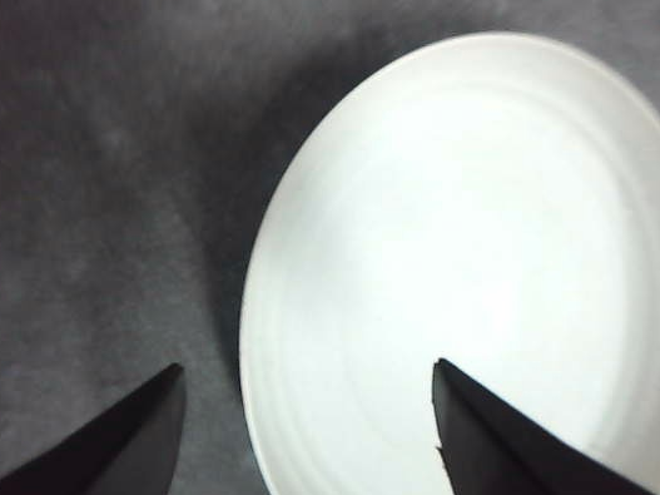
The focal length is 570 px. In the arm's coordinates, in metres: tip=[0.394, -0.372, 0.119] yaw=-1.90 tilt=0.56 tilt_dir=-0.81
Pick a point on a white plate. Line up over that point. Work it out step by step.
White plate: pixel (490, 212)
Where the gripper would land: (258, 358)
Offset right in the picture ≈ 0.096 m
Offset up in the picture ≈ 0.055 m
Picture right, in the arm's axes = (cos(yaw), sin(yaw)) = (cos(-1.90), sin(-1.90)) = (-0.323, -0.946)
Picture up, in the arm's axes = (-sin(yaw), cos(yaw)) = (0.946, -0.323)
Move = offset right × picture right + offset up × picture up = 0.096 × (-0.323, -0.946) + 0.055 × (0.946, -0.323) = (0.021, -0.109) m
Goal = tip + move = (0.394, -0.372) + (0.021, -0.109) = (0.415, -0.481) m
Length of the move = √(0.021² + (-0.109)²) = 0.111 m
Lined up before the move (within 0.02 m)? 0.111 ≥ 0.02, so no
